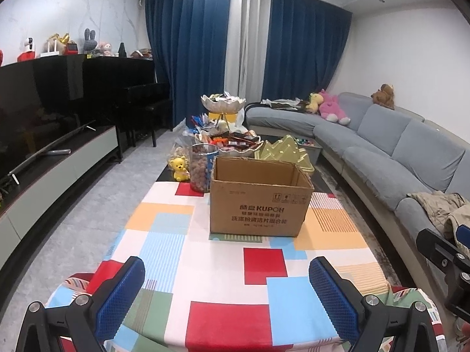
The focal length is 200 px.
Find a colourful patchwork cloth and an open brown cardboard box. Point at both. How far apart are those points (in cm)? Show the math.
Colourful patchwork cloth: at (226, 292), depth ≈ 36.8 cm
Open brown cardboard box: at (260, 204), depth ≈ 44.4 cm
Gap in the image plane ≈ 18.9 cm
Depth gap = 44.4 − 36.8 = 7.6 cm
Straight-line distance = √(gap in the image plane² + depth gap²) = √(18.9² + 7.6²) = 20.4 cm
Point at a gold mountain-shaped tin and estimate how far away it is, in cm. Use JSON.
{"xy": [286, 152], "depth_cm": 62.2}
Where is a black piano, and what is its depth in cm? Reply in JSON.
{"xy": [138, 91], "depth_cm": 159.6}
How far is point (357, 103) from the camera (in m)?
1.94
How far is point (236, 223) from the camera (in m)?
0.48
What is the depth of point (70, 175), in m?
1.06
